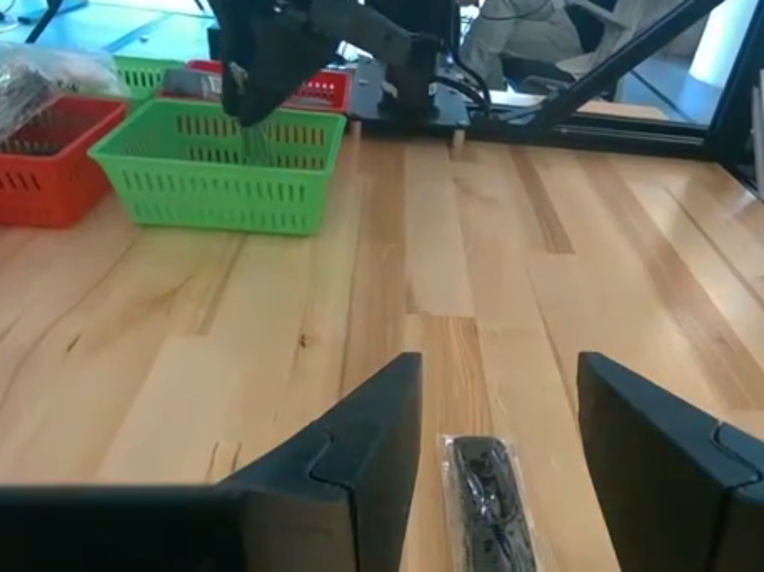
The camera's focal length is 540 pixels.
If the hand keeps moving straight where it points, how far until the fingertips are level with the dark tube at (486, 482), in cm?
10.2 centimetres

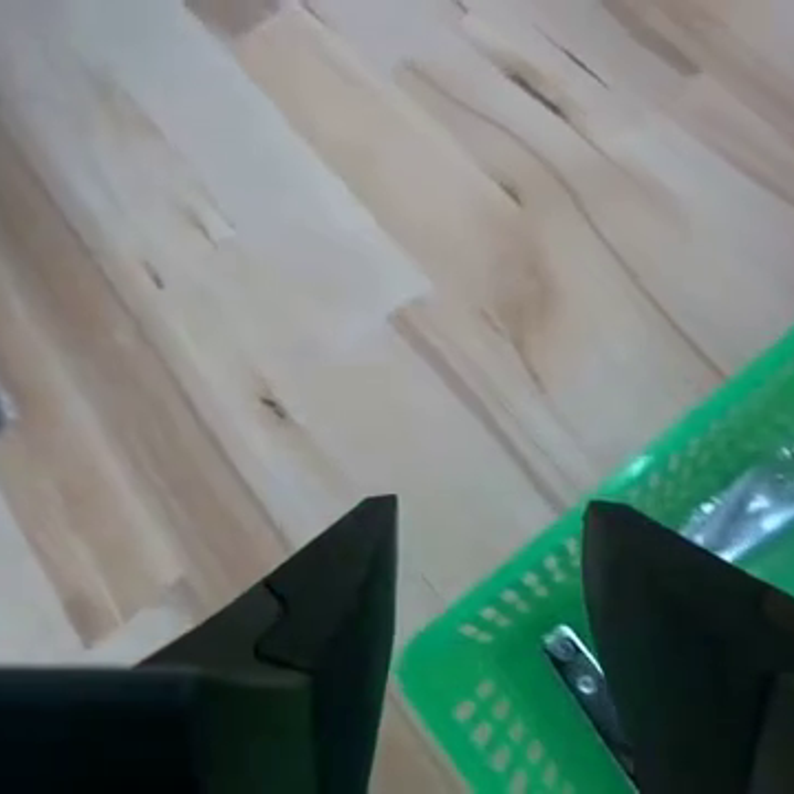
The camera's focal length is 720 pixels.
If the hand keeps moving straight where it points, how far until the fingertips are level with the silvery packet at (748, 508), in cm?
9.7 centimetres

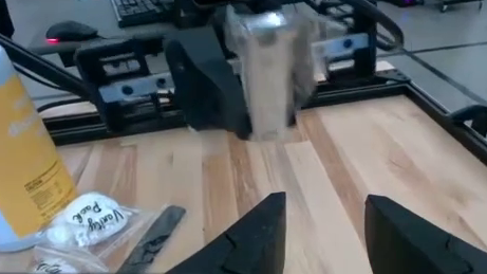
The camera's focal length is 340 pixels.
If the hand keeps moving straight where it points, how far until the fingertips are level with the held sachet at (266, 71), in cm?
1.4 centimetres

